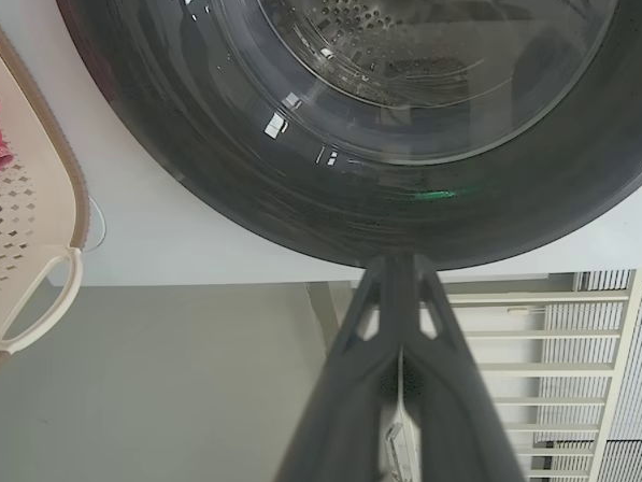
Looking through the camera, the spot at (489, 33) is about 40.9 centimetres away.
The camera sees the spot at (159, 136) at a depth of 45.6 centimetres.
When the spot at (605, 331) and the spot at (514, 144) are compared by camera distance, the farther is the spot at (605, 331).
The spot at (535, 145) appears at a camera distance of 41.5 centimetres.
As for the spot at (557, 394) and the spot at (627, 296), the farther away is the spot at (557, 394).
